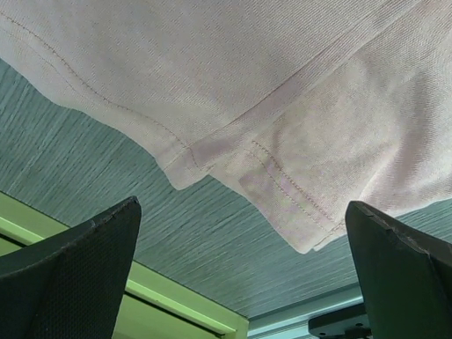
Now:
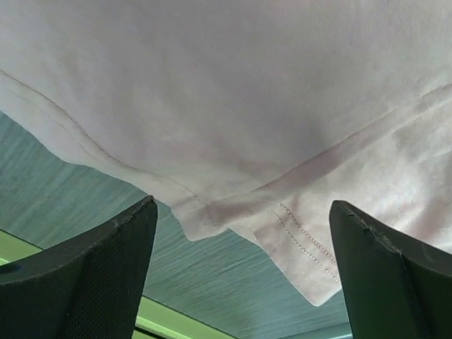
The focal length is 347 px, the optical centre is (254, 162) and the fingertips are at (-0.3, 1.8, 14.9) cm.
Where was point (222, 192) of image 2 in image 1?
[202, 130]
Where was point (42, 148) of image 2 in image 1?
[35, 94]
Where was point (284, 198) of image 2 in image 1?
[260, 129]
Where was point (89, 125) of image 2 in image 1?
[75, 61]
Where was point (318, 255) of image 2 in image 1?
[300, 200]
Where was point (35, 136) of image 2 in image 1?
[27, 80]
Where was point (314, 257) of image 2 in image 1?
[296, 202]
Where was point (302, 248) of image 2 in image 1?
[284, 192]
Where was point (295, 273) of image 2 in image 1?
[278, 218]
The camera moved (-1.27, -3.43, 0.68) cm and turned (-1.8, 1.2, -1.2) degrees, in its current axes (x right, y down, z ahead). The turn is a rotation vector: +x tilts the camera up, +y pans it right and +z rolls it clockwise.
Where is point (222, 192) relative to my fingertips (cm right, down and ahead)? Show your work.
Match in image 1: (202, 130)
Lens distortion: small
With the camera's turn undone = (202, 130) rotated by (1.8, -1.2, 1.2) degrees = (195, 118)
Disparity in y = 118 - 192 = -74 px
Pixels from centre = 118 - 162 = -44 px
Depth = (focal length * move down - pixels from centre * move ahead) / disparity = (347 * (-3.43) - (-44) * 0.68) / (-74) = (-1190.21 - (-29.92)) / (-74) = -1160.29 / (-74) = 15.7 cm
Right of the camera = (x - centre x) * depth / focal length = (222 - 254) * 15.7 / 347 = -1.4 cm
Down from the camera = (y - centre y) * depth / focal length = (192 - 162) * 15.7 / 347 = 1.4 cm
Offset = (right, down, depth) - fingertips = (-1.4, 1.4, 15.7) - (-0.3, 1.8, 14.9) = (-1.1, -0.4, 0.8) cm
If I closed now, would that point be between the fingertips? maybe
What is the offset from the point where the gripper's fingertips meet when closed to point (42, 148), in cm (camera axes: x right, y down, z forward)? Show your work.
Match in image 1: (35, 94)
Lens distortion: small
With the camera's turn undone = (35, 94) rotated by (1.8, -1.2, 1.2) degrees = (25, 77)
Disparity in y = 77 - 148 = -71 px
Pixels from centre = 77 - 162 = -85 px
Depth = (focal length * move down - pixels from centre * move ahead) / disparity = (347 * (-3.43) - (-85) * 0.68) / (-71) = (-1190.21 - (-57.8)) / (-71) = -1132.41 / (-71) = 15.9 cm
Right of the camera = (x - centre x) * depth / focal length = (42 - 254) * 15.9 / 347 = -9.7 cm
Down from the camera = (y - centre y) * depth / focal length = (148 - 162) * 15.9 / 347 = -0.6 cm
Offset = (right, down, depth) - fingertips = (-9.7, -0.6, 15.9) - (-0.3, 1.8, 14.9) = (-9.4, -2.4, 1.0) cm
If I closed now, would that point be between the fingertips? no
